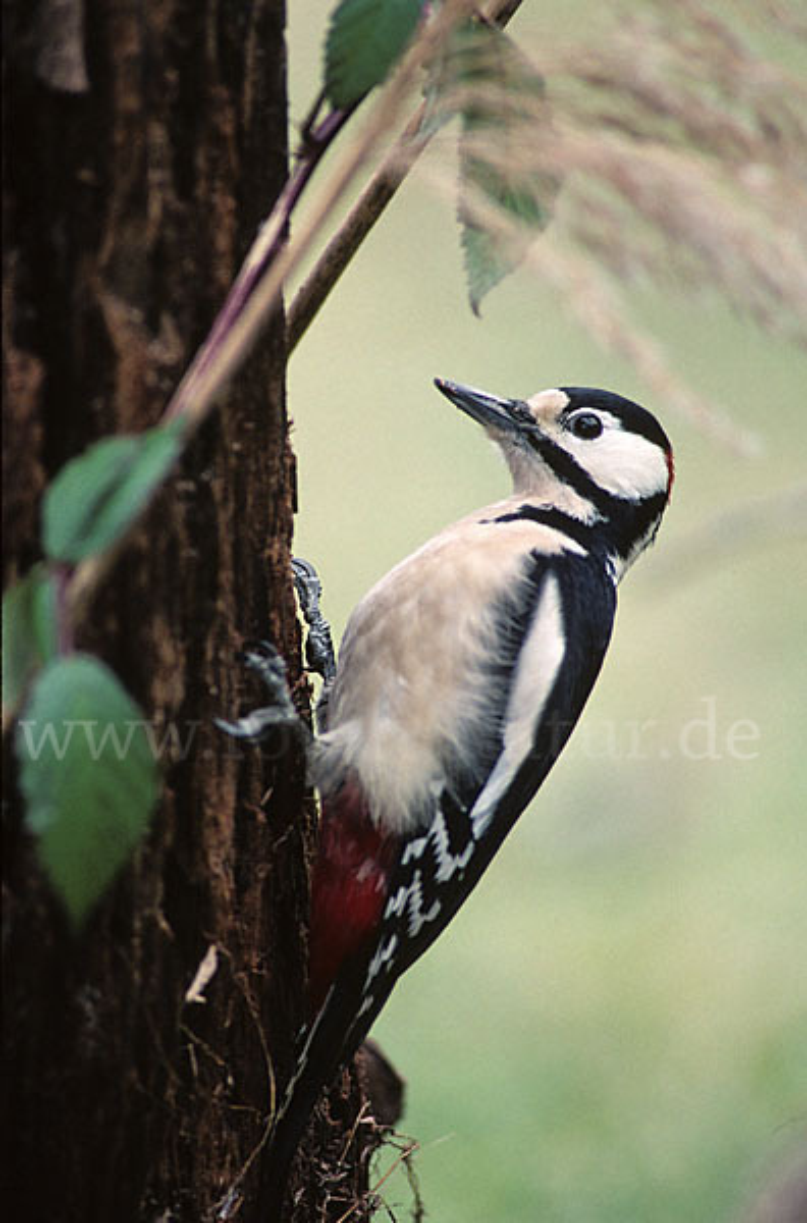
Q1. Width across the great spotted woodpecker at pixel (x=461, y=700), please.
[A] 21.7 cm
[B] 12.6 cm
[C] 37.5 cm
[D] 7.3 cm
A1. D

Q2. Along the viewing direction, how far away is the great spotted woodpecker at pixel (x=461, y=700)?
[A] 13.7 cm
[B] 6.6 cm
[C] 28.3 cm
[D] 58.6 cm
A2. D

